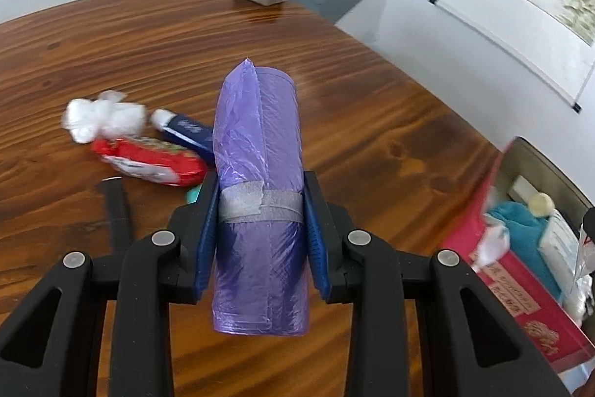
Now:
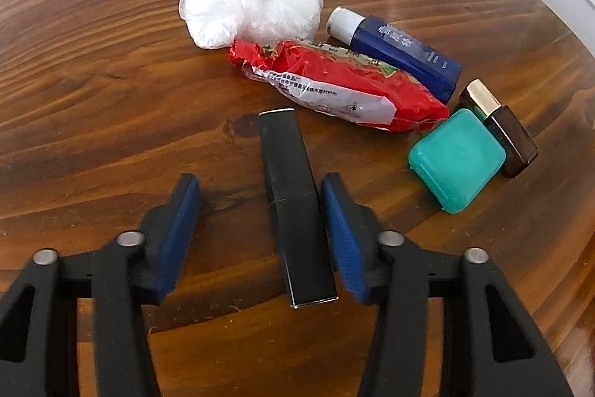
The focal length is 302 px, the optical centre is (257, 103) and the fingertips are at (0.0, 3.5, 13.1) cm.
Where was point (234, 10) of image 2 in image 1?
[93, 120]
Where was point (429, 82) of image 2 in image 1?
[204, 154]
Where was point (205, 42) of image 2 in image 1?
[80, 139]
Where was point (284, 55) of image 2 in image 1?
[118, 146]
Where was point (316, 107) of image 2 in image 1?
[135, 175]
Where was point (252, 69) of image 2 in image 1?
[103, 156]
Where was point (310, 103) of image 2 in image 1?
[131, 173]
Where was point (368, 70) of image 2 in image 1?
[161, 152]
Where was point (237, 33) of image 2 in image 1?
[95, 134]
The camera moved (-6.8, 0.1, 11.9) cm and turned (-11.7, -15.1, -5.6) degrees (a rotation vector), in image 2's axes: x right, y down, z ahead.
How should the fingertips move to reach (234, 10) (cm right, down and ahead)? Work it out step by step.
Match in image 1: (93, 120)
Lens distortion: too large to triangulate
Depth ≈ 16.2 cm
Right of the camera ≈ -1.3 cm
Down from the camera ≈ -5.2 cm
From the fingertips = (right, down, depth) - fingertips = (-1.3, -5.2, 16.2) - (0.0, 3.5, 13.1) = (-1.3, -8.7, 3.1) cm
Between the fingers? no
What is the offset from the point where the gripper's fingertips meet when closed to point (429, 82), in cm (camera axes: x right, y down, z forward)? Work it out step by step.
Match in image 1: (204, 154)
Lens distortion: too large to triangulate
Depth ≈ 14.5 cm
Right of the camera ≈ 9.4 cm
Down from the camera ≈ -1.1 cm
From the fingertips = (right, down, depth) - fingertips = (9.4, -1.1, 14.5) - (0.0, 3.5, 13.1) = (9.4, -4.6, 1.4) cm
Between the fingers? no
